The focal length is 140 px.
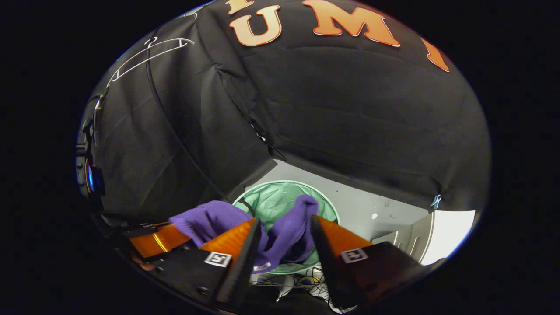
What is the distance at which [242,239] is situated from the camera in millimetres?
100

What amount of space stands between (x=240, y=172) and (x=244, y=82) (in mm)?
727

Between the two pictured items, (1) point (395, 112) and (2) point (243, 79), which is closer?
(1) point (395, 112)

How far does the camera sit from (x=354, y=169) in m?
0.776

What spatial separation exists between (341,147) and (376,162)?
222 millimetres

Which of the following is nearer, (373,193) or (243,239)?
(243,239)

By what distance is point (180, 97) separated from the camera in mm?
660

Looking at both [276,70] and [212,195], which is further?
[212,195]

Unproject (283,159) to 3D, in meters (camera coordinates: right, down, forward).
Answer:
(0.020, -0.007, 1.058)

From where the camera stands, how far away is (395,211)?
0.583 meters

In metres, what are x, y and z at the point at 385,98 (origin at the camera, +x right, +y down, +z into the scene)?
(0.440, -0.297, 0.417)

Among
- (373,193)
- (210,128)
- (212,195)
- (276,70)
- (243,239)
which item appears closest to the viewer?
(243,239)

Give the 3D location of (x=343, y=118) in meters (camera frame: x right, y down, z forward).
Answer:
(0.299, -0.230, 0.605)

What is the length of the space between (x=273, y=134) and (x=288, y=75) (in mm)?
492

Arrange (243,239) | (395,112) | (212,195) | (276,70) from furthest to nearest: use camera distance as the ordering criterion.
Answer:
(212,195)
(276,70)
(395,112)
(243,239)

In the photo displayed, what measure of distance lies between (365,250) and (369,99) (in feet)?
2.079

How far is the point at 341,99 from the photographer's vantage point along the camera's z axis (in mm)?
542

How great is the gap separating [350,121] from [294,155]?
0.512 meters

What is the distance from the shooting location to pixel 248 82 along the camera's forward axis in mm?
750

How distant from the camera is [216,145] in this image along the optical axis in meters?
0.911

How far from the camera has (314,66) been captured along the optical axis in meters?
0.479

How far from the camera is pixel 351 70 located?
16.30 inches

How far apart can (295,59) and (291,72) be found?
3.49 inches
